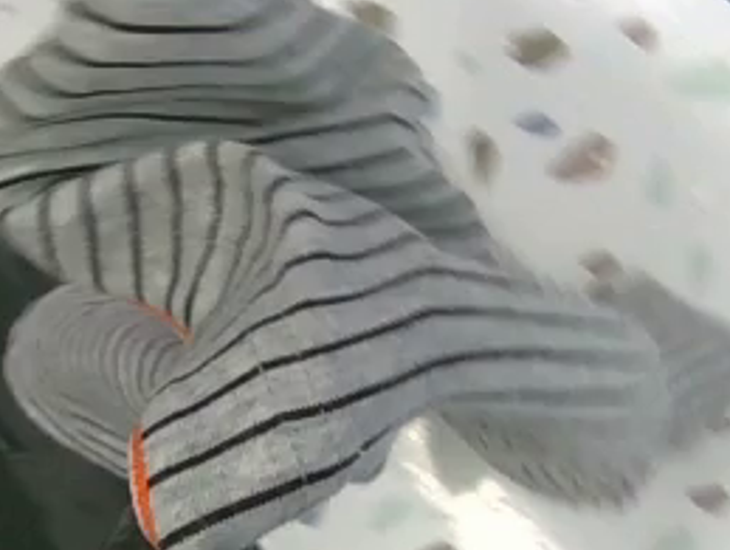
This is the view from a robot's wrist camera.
depth of the spot at pixel (x=94, y=111)
Answer: Somewhere near 15.2 cm.
What's the length of the vector from the spot at pixel (x=288, y=77) to the spot at pixel (x=480, y=148)?
Answer: That's roughly 22.3 cm.
Which is at less depth: the spot at pixel (x=567, y=497) or the spot at pixel (x=288, y=77)?
Answer: The spot at pixel (x=288, y=77) sits closer.
